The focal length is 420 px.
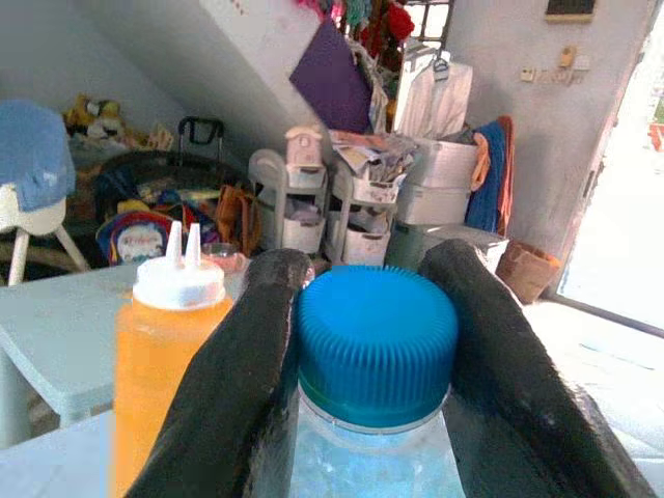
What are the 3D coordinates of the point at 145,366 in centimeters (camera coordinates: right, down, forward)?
(-8.1, 5.4, 18.5)

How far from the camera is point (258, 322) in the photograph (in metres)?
0.07

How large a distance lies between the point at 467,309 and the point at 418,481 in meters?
0.04

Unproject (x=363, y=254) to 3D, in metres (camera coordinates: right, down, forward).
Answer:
(0.136, 0.043, 1.746)

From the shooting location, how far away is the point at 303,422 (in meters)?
0.08

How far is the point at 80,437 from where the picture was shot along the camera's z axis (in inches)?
11.64

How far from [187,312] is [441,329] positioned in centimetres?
14.3

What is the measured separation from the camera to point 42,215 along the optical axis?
1224 mm

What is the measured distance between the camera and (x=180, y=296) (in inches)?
7.22

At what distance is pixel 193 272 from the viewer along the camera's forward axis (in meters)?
0.19

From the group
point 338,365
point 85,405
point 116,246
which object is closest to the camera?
point 338,365

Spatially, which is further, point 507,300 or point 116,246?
point 116,246

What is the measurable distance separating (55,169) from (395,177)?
115.2 cm

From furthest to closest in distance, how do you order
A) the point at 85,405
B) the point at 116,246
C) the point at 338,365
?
1. the point at 116,246
2. the point at 85,405
3. the point at 338,365

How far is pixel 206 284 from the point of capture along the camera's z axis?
18.7cm

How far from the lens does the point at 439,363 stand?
0.07 metres

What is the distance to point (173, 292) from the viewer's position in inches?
7.20

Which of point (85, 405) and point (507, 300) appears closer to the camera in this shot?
point (507, 300)

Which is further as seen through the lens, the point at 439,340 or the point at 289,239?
the point at 289,239

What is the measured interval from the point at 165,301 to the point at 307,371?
131mm

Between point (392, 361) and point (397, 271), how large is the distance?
0.02m

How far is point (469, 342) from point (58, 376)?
0.88 metres

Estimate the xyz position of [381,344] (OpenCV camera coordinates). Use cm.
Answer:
(0.8, 1.6, 6.6)
